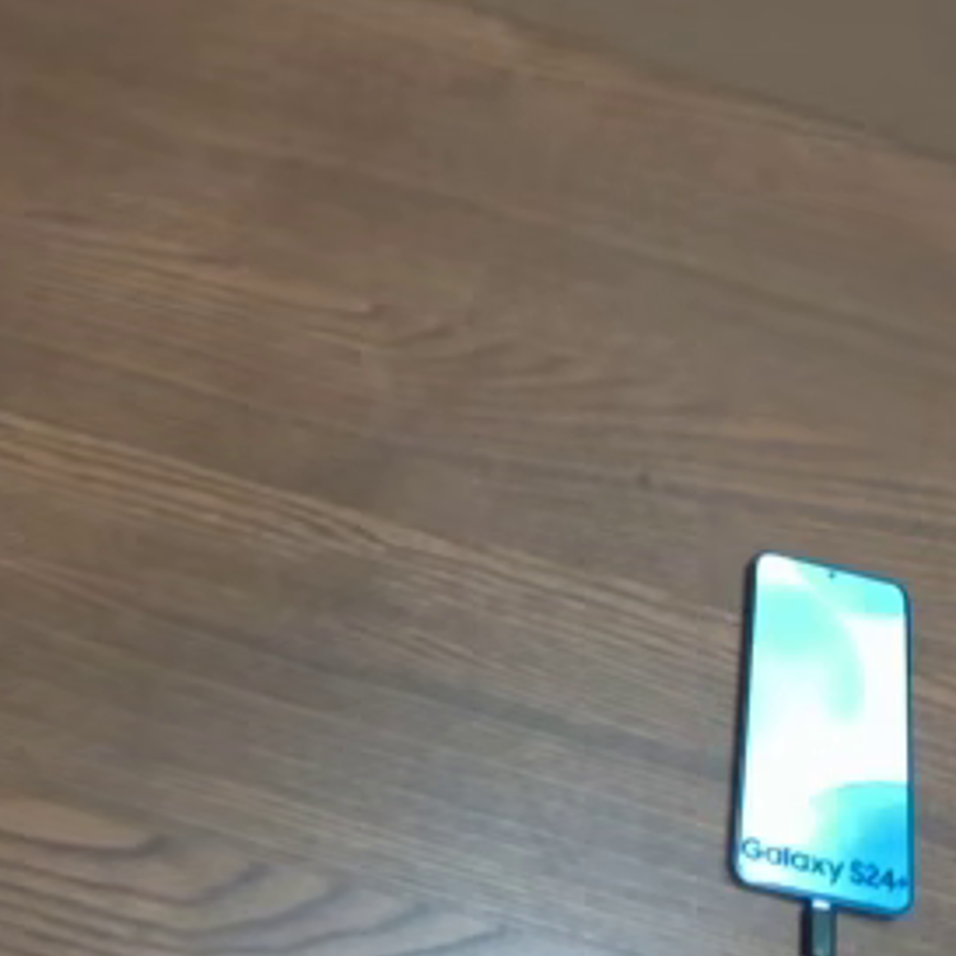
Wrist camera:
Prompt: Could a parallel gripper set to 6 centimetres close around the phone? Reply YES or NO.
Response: NO

